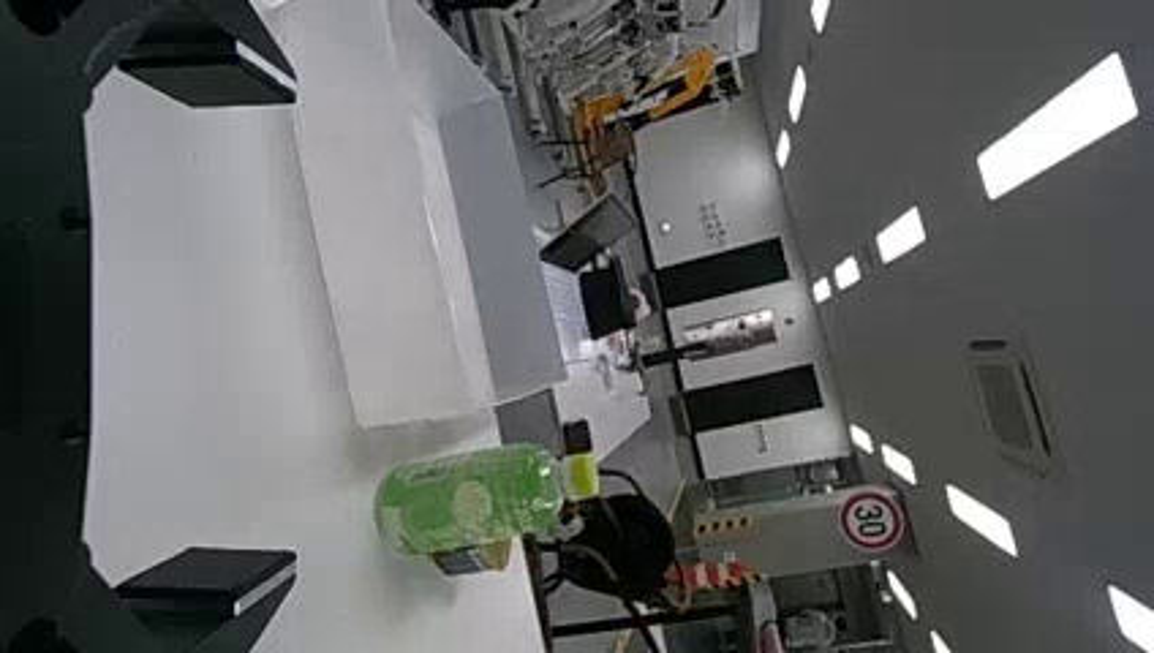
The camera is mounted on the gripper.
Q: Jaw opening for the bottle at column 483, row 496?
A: 5.9 cm
